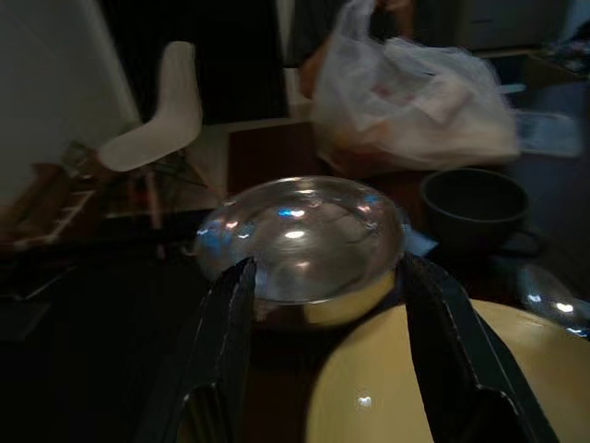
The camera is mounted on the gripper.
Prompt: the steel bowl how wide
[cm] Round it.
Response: I'd put it at 16 cm.

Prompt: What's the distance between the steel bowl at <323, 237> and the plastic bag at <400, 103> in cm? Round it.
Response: Around 25 cm, point to point.

